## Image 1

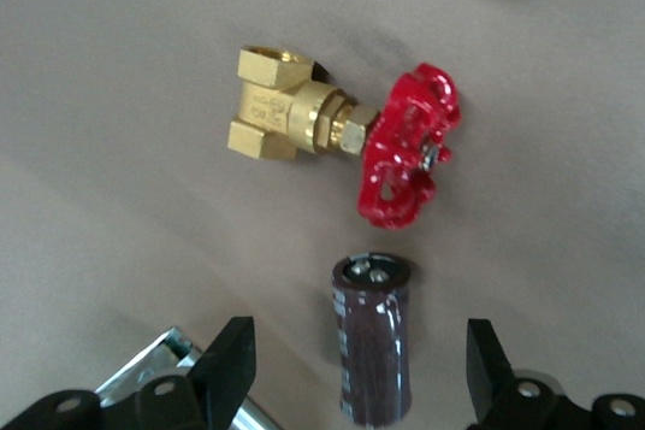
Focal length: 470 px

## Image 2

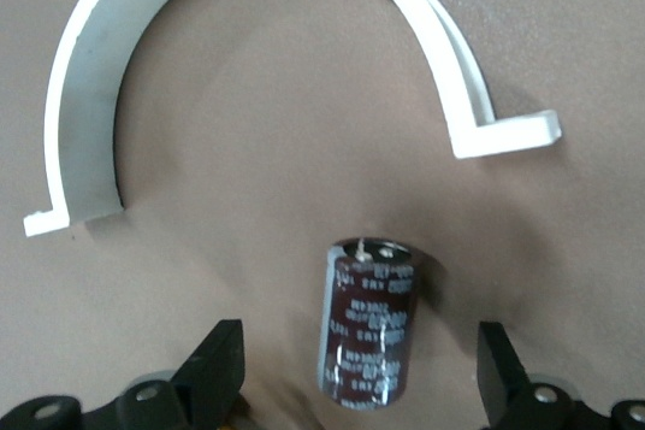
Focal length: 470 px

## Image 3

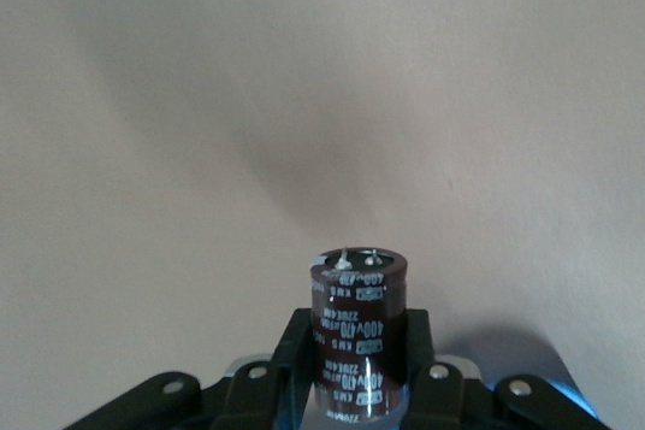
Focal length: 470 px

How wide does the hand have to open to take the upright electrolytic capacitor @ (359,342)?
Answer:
approx. 1.1 inches
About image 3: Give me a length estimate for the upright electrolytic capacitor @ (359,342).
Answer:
approx. 2.0 inches
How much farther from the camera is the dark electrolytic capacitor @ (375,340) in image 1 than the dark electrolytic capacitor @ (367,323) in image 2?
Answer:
1.2 inches
